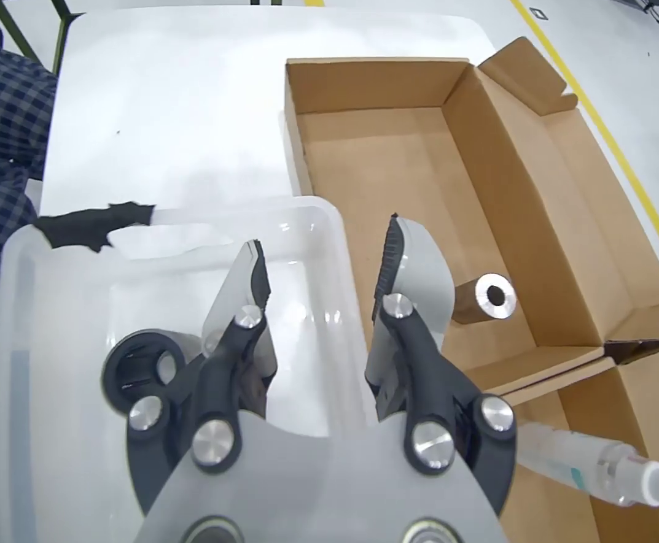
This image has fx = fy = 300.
3D dist the spot at (624, 143) to the spot at (303, 71):
2080 mm
measured depth of the spot at (382, 105):
335 mm
the spot at (303, 71)/the spot at (390, 145) closer to camera:
The spot at (303, 71)
nearer to lens (the spot at (624, 143) / the spot at (171, 56)):
The spot at (171, 56)
depth at the spot at (64, 461):
216 mm
